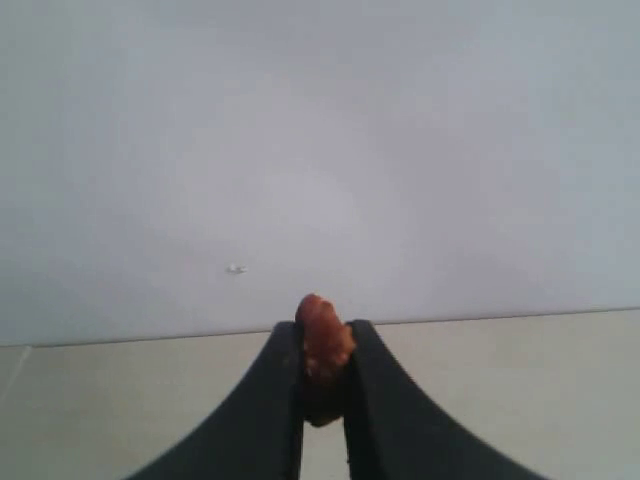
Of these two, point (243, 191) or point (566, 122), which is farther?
point (243, 191)

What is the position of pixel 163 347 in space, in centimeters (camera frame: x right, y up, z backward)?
(-20.4, -16.7, -65.2)

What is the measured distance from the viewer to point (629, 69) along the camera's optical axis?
0.809ft

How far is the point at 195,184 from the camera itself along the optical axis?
388mm

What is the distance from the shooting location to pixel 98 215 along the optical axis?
451mm

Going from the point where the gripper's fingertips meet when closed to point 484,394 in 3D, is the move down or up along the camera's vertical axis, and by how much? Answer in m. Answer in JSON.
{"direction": "down", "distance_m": 0.116}

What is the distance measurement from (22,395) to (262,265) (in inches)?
20.11

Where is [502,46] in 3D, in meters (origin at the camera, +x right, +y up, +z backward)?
(0.093, 0.088, -0.250)

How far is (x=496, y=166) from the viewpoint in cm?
31.7

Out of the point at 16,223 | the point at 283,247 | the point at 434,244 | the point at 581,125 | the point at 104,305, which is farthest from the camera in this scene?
the point at 104,305

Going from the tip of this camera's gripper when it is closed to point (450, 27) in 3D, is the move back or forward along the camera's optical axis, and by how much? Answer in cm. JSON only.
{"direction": "forward", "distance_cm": 12.6}

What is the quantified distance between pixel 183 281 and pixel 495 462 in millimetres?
493

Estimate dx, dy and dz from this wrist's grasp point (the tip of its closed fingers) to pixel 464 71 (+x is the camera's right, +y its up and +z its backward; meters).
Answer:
(0.077, 0.114, -0.145)

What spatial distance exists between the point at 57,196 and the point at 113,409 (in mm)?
325

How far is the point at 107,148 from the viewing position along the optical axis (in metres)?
0.370

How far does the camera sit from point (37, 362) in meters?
0.766

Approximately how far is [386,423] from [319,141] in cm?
26.7

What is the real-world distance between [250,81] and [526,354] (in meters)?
0.329

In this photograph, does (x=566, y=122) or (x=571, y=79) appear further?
(x=566, y=122)

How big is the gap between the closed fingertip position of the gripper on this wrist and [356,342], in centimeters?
2.1

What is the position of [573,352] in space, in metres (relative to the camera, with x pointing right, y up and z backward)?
(0.213, -0.110, -0.417)

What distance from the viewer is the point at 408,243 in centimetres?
40.2

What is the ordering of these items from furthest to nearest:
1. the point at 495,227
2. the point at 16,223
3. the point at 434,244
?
the point at 16,223
the point at 434,244
the point at 495,227

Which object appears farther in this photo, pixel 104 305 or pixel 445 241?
pixel 104 305

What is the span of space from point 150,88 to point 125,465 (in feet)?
1.497

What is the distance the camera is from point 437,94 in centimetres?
28.0

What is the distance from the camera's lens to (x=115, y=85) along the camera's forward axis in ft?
1.037
